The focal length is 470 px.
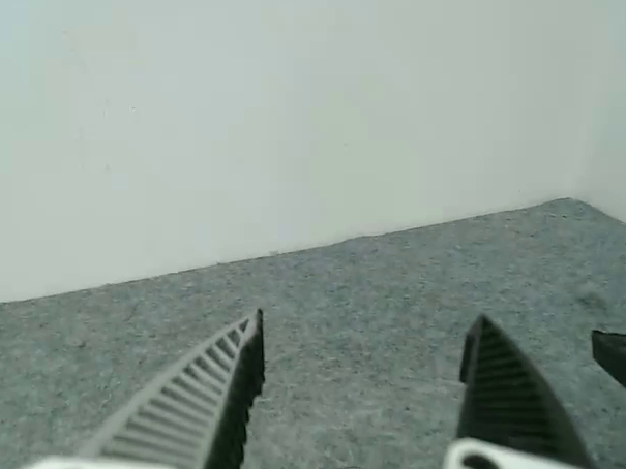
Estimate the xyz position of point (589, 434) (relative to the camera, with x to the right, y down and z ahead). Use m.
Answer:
(0.217, 0.157, 0.365)

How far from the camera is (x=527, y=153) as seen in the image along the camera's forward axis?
2.524 feet

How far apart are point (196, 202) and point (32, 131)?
177 mm

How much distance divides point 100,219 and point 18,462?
25.8cm

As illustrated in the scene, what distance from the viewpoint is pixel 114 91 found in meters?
0.461

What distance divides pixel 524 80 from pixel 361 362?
0.508 m

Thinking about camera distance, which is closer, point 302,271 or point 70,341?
point 70,341

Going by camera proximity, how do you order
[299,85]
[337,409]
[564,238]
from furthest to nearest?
1. [564,238]
2. [299,85]
3. [337,409]

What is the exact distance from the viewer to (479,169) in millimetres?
738

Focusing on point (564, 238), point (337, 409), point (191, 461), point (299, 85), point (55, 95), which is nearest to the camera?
point (191, 461)

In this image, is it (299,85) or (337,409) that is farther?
(299,85)

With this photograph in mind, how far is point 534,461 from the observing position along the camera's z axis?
0.244 ft

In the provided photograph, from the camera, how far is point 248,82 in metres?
0.519

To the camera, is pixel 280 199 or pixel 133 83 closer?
pixel 133 83

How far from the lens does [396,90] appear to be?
61.0 centimetres

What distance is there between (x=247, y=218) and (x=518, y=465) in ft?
1.761

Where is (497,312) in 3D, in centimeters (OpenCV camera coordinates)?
(21.1, 9.0, 53.6)

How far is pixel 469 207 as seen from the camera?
76.4cm

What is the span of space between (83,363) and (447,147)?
545 millimetres

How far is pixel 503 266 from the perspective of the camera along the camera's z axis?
0.638 m

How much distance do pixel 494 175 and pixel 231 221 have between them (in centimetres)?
43.7

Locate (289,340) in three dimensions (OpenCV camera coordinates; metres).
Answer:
(-0.024, 0.106, 0.464)

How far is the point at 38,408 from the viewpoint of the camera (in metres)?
0.372
